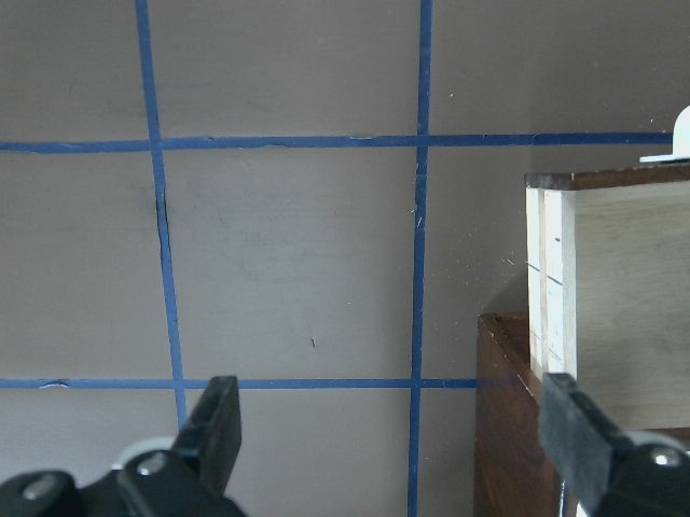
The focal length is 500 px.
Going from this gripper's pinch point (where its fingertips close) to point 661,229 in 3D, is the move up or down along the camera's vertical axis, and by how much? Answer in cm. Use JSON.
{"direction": "up", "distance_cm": 5.7}

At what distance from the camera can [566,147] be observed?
0.45 meters

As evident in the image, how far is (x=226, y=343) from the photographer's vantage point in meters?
0.49

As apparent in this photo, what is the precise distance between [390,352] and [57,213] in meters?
0.34

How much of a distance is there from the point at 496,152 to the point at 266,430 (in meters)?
0.35

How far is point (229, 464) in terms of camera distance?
0.13 m

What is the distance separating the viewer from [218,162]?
45.2 centimetres

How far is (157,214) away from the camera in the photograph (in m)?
0.46

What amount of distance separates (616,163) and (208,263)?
382 millimetres

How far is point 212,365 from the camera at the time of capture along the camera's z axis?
499 millimetres

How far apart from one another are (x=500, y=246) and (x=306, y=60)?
0.785 ft

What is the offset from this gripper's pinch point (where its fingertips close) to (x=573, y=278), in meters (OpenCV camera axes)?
(0.116, -0.026, 0.134)

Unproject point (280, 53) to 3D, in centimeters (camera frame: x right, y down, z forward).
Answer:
(-6.2, -17.4, 42.9)

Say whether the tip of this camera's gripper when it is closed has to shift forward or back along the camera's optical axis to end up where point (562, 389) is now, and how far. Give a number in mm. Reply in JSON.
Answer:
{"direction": "back", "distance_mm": 30}

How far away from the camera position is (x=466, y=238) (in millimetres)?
466

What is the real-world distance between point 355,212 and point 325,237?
0.119 ft

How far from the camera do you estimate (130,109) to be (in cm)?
44.2

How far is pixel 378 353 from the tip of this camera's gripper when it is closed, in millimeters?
340

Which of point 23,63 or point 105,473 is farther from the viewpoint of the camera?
point 105,473

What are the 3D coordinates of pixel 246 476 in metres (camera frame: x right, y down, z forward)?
(-0.113, 0.231, 0.529)

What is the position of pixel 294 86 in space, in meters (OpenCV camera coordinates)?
(-0.051, -0.148, 0.436)

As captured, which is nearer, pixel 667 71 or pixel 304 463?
pixel 667 71

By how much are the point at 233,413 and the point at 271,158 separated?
34.2cm

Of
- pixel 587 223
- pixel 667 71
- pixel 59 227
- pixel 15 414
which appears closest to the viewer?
pixel 587 223

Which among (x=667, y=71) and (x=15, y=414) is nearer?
(x=667, y=71)

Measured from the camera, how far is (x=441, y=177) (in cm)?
45.3

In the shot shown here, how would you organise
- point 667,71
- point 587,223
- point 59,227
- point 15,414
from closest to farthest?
point 587,223 < point 667,71 < point 59,227 < point 15,414
